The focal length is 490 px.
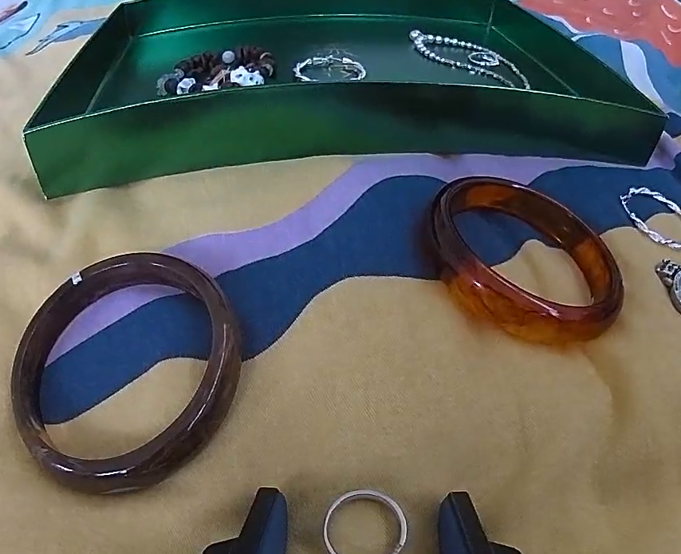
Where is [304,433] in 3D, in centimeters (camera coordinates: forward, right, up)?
(11.8, -0.9, -3.9)

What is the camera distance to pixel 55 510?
0.10 meters

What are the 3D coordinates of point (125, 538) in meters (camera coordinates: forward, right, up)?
(0.098, -0.053, -0.060)

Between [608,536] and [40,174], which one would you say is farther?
[40,174]

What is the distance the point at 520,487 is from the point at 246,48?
0.894ft

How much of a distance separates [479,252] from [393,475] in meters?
0.09

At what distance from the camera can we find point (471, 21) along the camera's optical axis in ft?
1.21

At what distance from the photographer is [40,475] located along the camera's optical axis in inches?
4.25

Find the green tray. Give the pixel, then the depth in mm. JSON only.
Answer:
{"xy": [344, 139], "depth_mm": 198}

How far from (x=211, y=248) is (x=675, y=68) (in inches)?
15.91

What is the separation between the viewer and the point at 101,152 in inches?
7.00

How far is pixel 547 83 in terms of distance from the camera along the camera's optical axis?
0.29 meters

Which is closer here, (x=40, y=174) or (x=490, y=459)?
(x=490, y=459)

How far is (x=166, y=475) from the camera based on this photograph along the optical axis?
110mm

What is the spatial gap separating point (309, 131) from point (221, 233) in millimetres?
58

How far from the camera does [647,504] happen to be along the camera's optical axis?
0.333 feet

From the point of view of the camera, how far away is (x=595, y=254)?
0.17m

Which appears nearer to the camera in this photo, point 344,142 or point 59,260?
point 59,260
